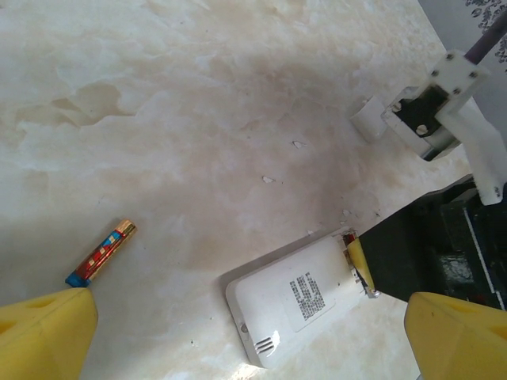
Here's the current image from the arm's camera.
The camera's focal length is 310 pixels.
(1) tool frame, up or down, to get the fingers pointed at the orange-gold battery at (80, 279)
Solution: It's down in the gripper's frame.
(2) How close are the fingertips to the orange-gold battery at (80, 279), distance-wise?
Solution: That's about 10.0 cm.
